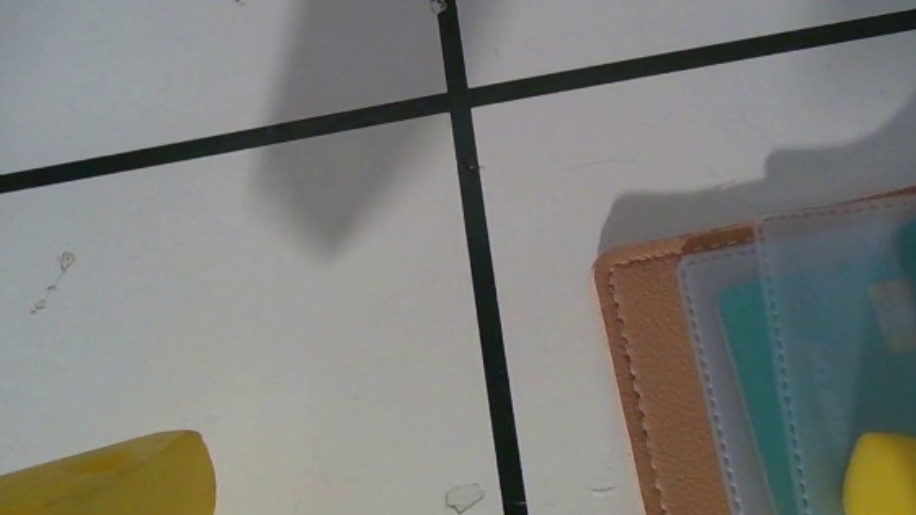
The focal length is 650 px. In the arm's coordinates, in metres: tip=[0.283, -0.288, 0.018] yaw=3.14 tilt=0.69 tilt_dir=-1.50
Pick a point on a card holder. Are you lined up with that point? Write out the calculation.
Card holder: pixel (645, 393)
Where the gripper would land if lowered straight down: (533, 455)
Error right in the image ≈ 0.018 m
Error up in the image ≈ 0.010 m
Image right, in the arm's axes = (cos(yaw), sin(yaw)) = (cos(3.14), sin(3.14)) = (-1.000, 0.002)
Image up, in the arm's axes = (-sin(yaw), cos(yaw)) = (-0.002, -1.000)
Move = error right × image right + error up × image up = 0.018 × (-1.000, 0.002) + 0.010 × (-0.002, -1.000) = (-0.018, -0.010) m
Target = tip + move = (0.283, -0.288) + (-0.018, -0.010) = (0.265, -0.298) m
Distance to move = √((-0.018)² + (-0.010)²) = 0.021 m
Lined up (within 0.02 m)? 0.021 ≥ 0.02, so no
